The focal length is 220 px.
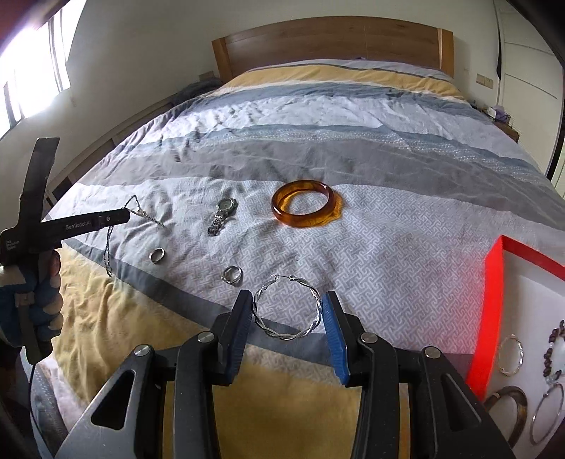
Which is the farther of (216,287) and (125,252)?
(125,252)

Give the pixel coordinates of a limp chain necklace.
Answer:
[108, 247]

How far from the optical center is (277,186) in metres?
0.281

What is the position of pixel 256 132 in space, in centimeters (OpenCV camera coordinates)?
(-7.1, -24.2, 44.5)

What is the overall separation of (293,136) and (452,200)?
1.029 feet

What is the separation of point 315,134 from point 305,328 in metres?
0.369

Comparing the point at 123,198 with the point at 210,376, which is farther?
the point at 123,198

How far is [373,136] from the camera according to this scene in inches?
14.28

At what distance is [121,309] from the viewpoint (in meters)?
0.180

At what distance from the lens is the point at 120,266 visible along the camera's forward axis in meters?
0.225

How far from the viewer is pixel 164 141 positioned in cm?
57.7

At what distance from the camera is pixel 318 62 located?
0.973 meters

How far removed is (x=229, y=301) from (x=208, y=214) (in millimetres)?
132

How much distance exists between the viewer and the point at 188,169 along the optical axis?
0.368 m

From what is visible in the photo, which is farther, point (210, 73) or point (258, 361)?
point (210, 73)

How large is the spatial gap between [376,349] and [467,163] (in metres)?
0.391

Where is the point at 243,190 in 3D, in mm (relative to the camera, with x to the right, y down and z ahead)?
(-60, -69, 290)

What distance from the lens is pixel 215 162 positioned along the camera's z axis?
368mm
